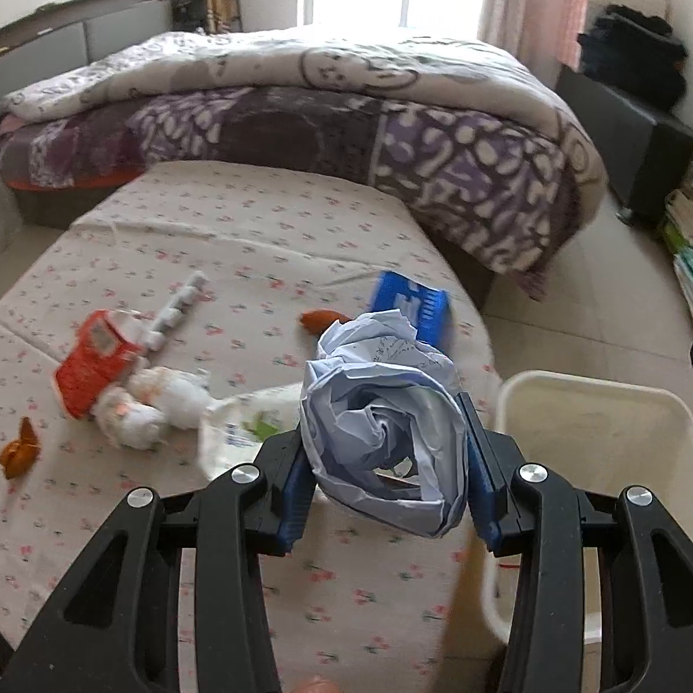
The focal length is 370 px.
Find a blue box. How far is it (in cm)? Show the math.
Location: (424, 304)
Edge pixels: (374, 295), (448, 322)
Span in the image = sqrt((448 - 374)**2 + (322 - 295)**2) = 79 px
Actual span ~ 6.0 cm
Depth = focal length * actual span / span in the image = 370 * 6.0 / 79 = 28.1 cm
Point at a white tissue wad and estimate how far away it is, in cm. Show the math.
Location: (378, 392)
Edge pixels: (302, 438), (461, 417)
Span in the image = sqrt((461 - 302)**2 + (438 - 417)**2) = 160 px
Actual span ~ 4.3 cm
Depth = focal length * actual span / span in the image = 370 * 4.3 / 160 = 9.9 cm
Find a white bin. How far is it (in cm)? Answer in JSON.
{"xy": [605, 435], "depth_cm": 32.2}
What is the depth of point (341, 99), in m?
0.476
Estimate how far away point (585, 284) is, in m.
0.784
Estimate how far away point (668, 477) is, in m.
0.260
